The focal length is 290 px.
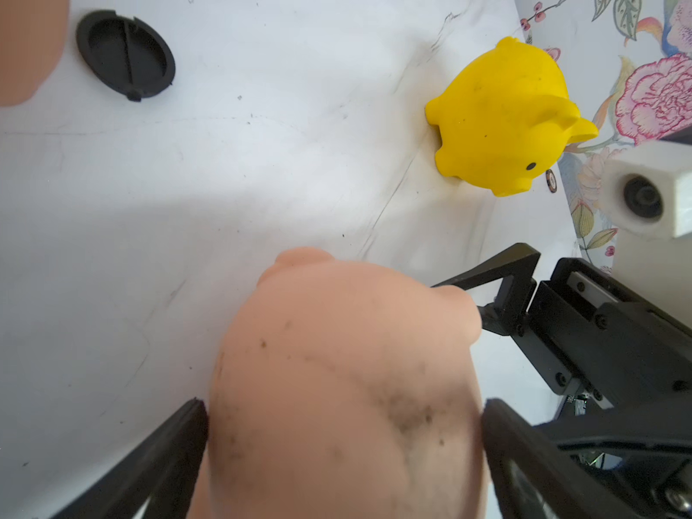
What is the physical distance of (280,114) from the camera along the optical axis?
17.8 centimetres

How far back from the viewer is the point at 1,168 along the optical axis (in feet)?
0.34

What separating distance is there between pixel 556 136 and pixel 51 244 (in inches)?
12.09

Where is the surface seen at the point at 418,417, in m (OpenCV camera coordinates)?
(0.020, 0.040, 0.080)

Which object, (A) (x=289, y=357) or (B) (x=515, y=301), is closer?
(A) (x=289, y=357)

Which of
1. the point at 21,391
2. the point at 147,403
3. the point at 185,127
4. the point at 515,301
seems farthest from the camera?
the point at 515,301

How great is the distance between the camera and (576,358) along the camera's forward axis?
0.17 m

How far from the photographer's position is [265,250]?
16.0 centimetres

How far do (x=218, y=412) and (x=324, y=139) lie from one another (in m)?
0.16

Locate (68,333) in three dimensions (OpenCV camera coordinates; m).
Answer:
(-0.103, 0.026, 0.108)

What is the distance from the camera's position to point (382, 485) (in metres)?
0.07

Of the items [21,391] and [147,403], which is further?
[147,403]

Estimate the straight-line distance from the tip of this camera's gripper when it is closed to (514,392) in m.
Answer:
0.30

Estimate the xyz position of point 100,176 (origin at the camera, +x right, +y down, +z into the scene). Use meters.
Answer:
(-0.102, -0.032, 0.120)

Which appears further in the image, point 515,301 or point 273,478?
point 515,301

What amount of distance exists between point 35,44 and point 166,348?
0.404 ft

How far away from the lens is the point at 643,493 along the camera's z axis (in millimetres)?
108

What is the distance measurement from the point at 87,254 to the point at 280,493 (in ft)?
0.36

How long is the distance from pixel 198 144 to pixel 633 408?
0.21 metres

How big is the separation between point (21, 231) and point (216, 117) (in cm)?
9.2

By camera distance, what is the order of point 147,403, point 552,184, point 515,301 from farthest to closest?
point 552,184 → point 515,301 → point 147,403

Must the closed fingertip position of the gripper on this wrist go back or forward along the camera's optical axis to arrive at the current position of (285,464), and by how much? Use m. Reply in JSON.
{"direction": "back", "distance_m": 0.022}

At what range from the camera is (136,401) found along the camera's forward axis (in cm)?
11.8

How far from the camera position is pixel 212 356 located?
0.451ft

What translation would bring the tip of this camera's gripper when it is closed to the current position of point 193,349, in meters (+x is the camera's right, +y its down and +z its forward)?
(-0.069, -0.010, 0.037)

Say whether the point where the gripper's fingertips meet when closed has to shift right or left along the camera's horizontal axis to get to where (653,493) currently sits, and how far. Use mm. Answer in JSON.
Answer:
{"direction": "right", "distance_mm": 111}

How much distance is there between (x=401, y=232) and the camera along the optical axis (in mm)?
235
